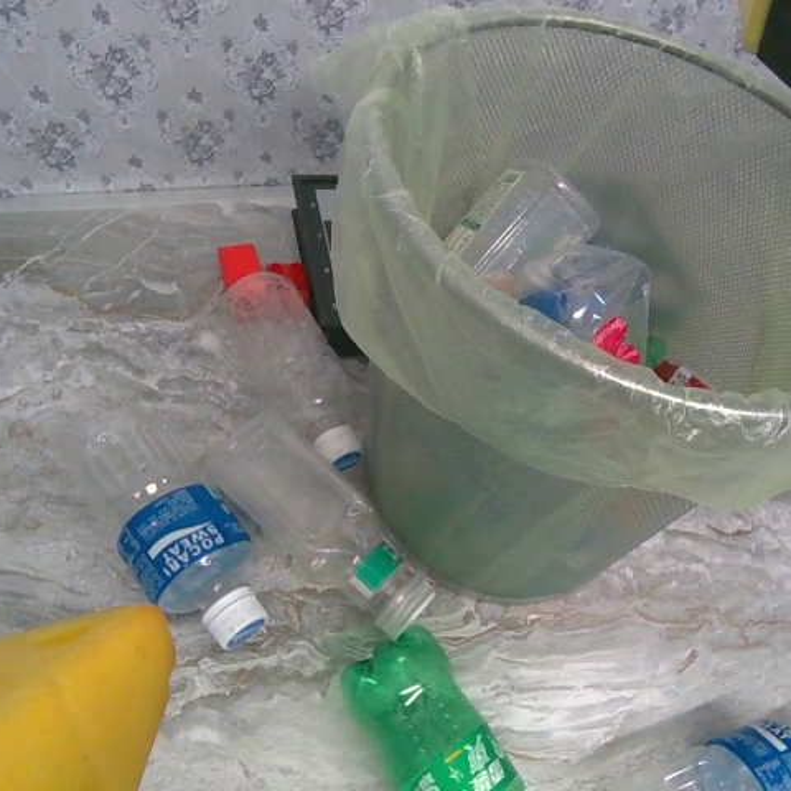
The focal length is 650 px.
Of the two objects the bin at pixel x=491, y=495 and the red-capped bottle at pixel x=269, y=330, the closer one to the fingertips is the bin.
To avoid the green bottle at pixel x=425, y=717, the gripper should sidestep right.
Sliding the red-capped bottle at pixel x=269, y=330 over to the green bottle at pixel x=425, y=717 would move it in the image in this vertical direction: down.
